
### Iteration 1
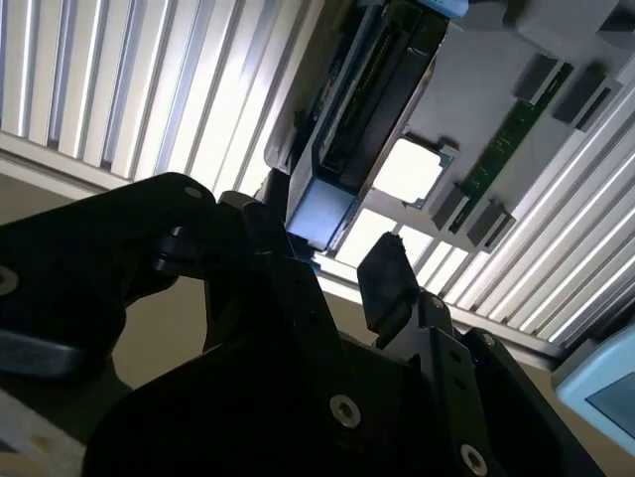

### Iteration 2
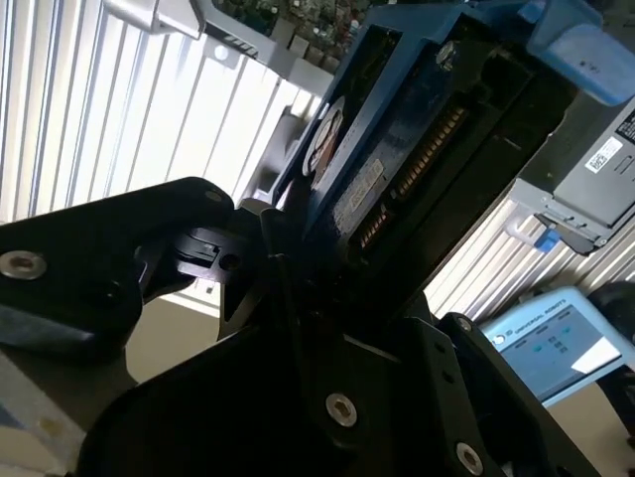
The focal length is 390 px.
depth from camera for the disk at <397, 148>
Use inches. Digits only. 3.9
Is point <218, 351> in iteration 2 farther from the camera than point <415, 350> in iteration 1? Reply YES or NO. NO
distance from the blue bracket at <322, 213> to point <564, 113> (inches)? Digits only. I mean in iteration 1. 8.7
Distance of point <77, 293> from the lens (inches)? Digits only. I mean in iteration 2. 2.6
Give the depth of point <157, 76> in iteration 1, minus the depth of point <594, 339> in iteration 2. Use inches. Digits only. -11.1
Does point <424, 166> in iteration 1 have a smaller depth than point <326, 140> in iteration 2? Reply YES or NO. NO
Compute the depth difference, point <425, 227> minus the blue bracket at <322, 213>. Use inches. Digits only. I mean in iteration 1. 7.1
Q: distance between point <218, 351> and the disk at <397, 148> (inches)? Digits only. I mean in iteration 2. 2.5
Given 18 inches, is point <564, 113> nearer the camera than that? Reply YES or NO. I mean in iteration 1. YES
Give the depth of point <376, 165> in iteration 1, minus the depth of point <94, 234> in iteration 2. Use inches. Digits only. 2.9
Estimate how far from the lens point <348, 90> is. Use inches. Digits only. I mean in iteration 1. 5.8
